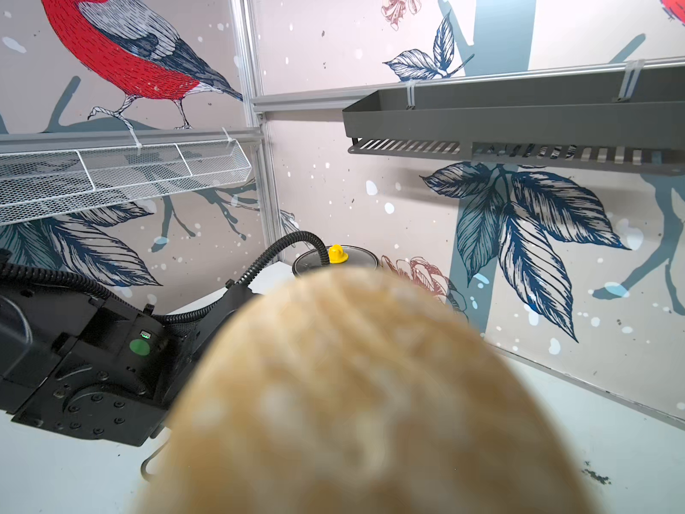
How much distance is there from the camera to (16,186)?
478 mm

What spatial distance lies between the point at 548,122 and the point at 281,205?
2.327 feet

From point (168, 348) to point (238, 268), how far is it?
0.625 m

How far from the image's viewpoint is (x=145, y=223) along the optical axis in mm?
670

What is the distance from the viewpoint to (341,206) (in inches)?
28.56

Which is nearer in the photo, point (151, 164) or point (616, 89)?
point (616, 89)

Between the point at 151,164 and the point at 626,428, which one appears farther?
the point at 151,164

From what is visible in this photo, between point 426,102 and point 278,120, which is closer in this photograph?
point 426,102

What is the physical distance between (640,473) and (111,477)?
656 millimetres

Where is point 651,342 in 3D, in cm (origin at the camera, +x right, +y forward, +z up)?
(46.1, 41.1, -11.9)

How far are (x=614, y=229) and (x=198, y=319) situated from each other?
55.6cm

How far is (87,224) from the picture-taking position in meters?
0.597

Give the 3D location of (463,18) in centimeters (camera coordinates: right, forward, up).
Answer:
(19.2, 44.3, 35.1)

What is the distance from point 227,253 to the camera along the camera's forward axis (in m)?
0.831

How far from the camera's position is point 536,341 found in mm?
515

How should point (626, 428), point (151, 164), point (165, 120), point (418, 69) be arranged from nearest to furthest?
point (626, 428)
point (418, 69)
point (151, 164)
point (165, 120)

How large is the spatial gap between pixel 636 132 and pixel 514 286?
312 millimetres

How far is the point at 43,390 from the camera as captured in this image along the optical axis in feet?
0.626

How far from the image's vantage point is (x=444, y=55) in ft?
1.565

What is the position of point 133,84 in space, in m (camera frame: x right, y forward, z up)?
(-0.421, 0.596, 0.326)

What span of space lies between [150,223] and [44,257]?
180 millimetres

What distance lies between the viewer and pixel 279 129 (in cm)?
77.5

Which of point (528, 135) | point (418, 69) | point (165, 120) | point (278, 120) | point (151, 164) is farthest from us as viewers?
point (278, 120)
